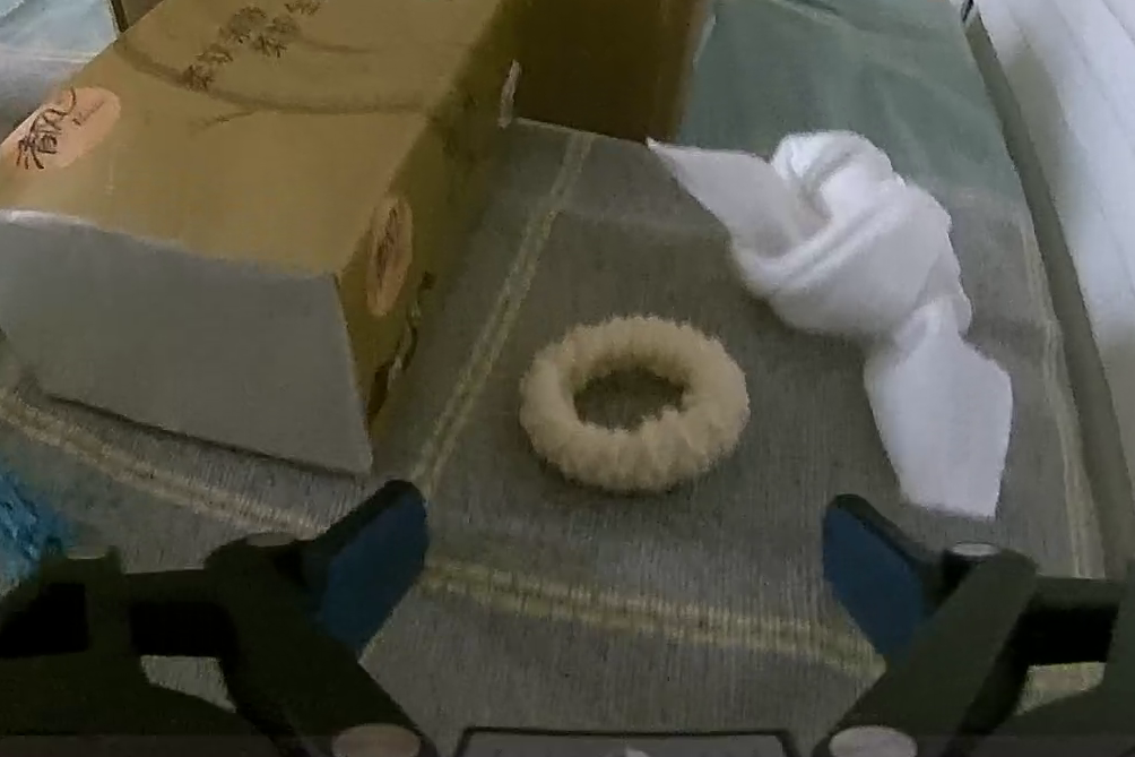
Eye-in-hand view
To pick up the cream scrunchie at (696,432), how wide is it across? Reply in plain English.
4.7 cm wide.
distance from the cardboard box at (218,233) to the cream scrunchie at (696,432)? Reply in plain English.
About 9.6 cm apart.
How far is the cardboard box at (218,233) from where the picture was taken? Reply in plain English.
13.0 cm or so.
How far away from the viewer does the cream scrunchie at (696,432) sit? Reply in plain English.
Approximately 16.3 cm.
